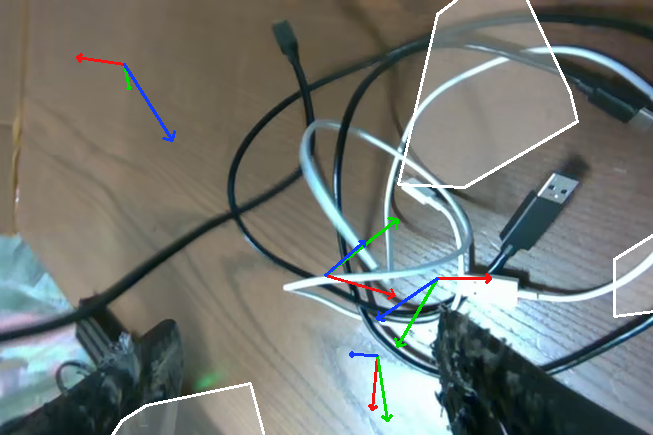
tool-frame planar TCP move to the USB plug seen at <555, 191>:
Right by 0.119m, then up by 0.006m
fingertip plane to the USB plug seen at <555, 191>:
0.098m
